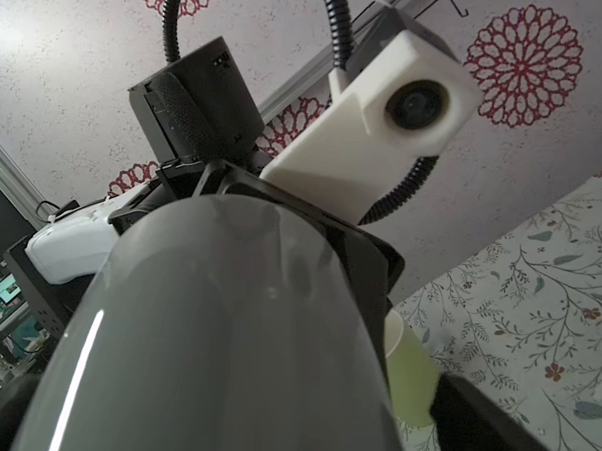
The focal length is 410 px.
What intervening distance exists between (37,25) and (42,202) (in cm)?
30.1

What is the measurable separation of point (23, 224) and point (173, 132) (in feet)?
2.514

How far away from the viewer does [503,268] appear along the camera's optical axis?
2.033ft

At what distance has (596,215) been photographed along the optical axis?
58.7 centimetres

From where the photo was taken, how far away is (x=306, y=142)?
159 mm

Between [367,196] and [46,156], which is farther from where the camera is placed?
[46,156]

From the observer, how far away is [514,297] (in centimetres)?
57.1

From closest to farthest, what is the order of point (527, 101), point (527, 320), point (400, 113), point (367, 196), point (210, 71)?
point (400, 113), point (367, 196), point (210, 71), point (527, 320), point (527, 101)

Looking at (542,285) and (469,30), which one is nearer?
(542,285)

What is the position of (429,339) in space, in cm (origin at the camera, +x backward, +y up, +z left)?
(-60.7, -14.0, -16.8)

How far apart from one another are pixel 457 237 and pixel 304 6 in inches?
17.56

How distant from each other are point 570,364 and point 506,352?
6.5cm

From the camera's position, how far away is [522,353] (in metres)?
0.507

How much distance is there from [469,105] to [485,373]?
442 mm

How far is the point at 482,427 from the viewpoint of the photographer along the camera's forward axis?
0.294 ft

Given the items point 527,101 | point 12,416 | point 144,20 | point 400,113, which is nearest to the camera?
point 12,416

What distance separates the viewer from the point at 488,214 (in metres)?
0.738

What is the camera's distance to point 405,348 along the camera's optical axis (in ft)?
1.567

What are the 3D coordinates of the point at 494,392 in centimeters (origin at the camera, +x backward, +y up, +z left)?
(-49.6, -16.2, -20.1)

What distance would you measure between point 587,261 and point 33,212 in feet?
2.795

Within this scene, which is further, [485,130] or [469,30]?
[485,130]

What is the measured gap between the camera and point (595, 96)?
0.675 m

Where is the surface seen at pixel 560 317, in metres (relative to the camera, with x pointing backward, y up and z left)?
(-0.510, -0.089, -0.280)
